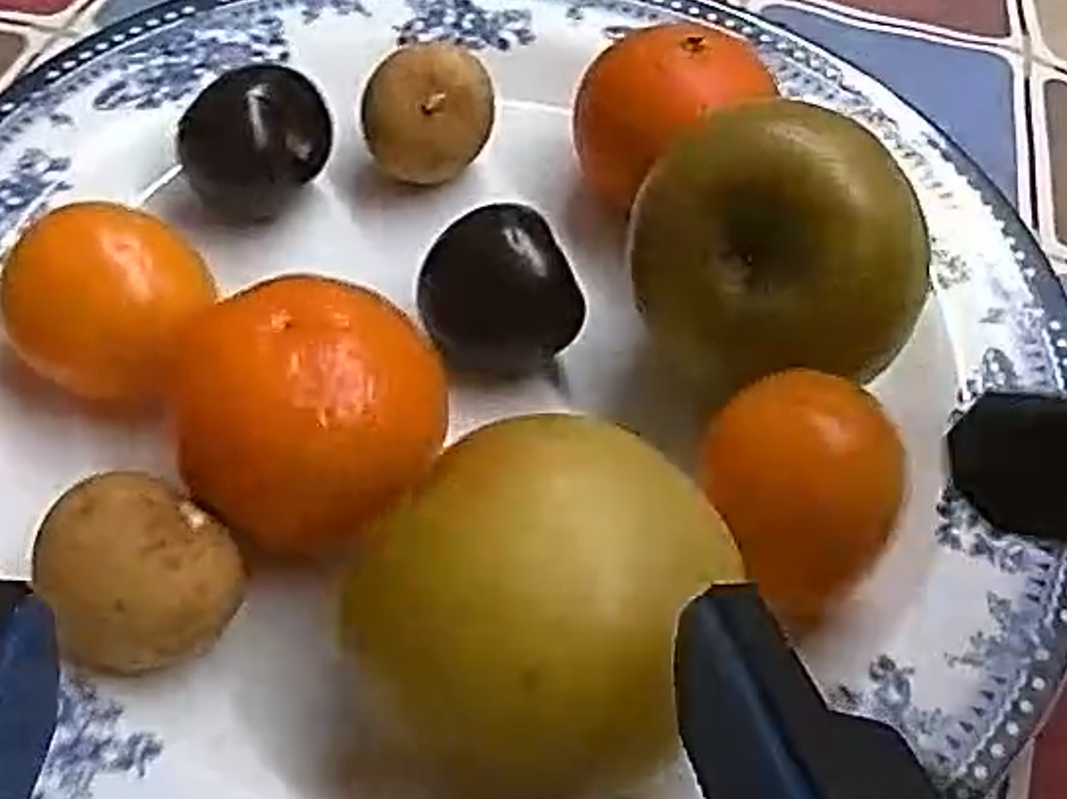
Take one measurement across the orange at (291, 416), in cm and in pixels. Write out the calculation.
Physical size ≈ 3.8 cm
Edge pixels: (204, 504), (399, 309)
Size in the image = √((399 − 204)² + (504 − 309)²) = 276 px
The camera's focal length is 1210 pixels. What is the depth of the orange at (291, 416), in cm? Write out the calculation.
Distance = focal length × physical size / size in the image = 1210 × 3.8 / 276 = 16.7 cm
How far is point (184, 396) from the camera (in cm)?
16.4
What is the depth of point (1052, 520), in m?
0.12
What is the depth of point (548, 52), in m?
0.26
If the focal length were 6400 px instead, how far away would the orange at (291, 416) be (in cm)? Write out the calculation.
Distance = focal length × physical size / size in the image = 6400 × 3.8 / 276 = 88.1 cm
